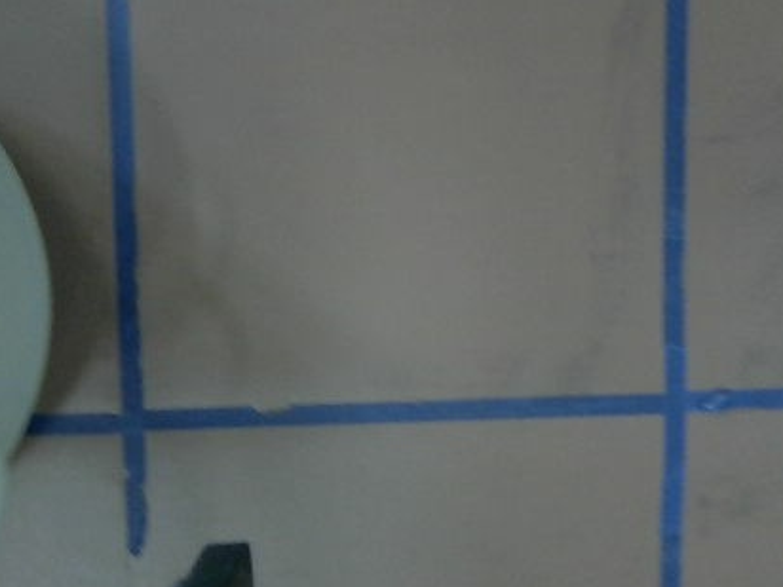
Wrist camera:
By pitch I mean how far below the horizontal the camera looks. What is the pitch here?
80 deg

